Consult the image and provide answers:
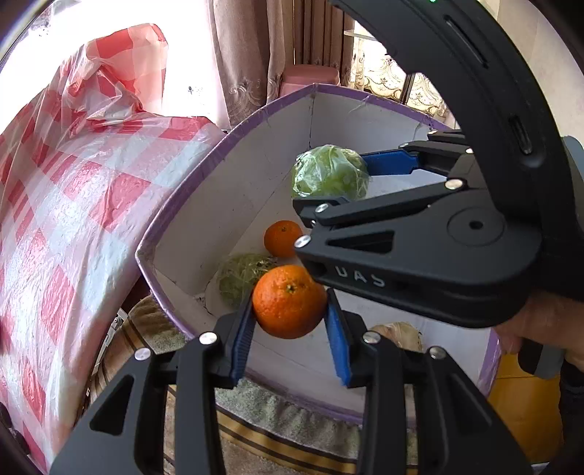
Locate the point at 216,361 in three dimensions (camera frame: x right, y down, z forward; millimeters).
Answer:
(-26, 42, 68)

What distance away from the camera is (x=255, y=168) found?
23.8 centimetres

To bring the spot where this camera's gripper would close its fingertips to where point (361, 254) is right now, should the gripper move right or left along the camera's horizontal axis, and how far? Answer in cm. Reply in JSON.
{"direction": "right", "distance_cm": 2.2}

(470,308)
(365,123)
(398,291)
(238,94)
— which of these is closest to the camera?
(470,308)

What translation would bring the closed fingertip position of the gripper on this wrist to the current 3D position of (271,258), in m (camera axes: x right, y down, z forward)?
(-0.020, -0.016, 0.101)

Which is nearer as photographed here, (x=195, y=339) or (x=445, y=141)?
(x=195, y=339)

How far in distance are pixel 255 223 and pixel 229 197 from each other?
0.06 m

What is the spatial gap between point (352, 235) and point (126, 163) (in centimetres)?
23.3

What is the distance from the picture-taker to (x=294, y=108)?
24.5cm

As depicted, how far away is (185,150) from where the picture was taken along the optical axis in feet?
0.59

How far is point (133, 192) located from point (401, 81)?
1.79m

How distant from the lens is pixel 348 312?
0.308ft

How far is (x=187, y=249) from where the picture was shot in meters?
0.17

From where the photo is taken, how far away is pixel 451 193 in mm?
60

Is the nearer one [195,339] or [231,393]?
[195,339]

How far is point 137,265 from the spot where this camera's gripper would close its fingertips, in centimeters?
11.0

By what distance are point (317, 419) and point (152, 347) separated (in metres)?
0.12

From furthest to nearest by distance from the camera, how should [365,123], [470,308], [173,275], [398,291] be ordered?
[365,123]
[173,275]
[398,291]
[470,308]

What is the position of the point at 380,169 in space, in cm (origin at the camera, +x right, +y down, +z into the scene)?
(6.6, -5.2, 15.0)

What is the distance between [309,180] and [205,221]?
10.0 centimetres

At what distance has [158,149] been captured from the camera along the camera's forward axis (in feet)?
0.61

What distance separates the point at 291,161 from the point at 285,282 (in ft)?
0.81

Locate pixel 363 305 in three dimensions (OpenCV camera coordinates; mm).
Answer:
(75, 67, 218)

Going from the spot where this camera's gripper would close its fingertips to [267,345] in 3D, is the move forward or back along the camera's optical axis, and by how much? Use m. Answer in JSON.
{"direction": "forward", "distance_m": 0.066}

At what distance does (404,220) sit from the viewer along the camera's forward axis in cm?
6.2

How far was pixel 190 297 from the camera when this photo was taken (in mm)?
195

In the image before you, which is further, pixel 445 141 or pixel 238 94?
pixel 238 94
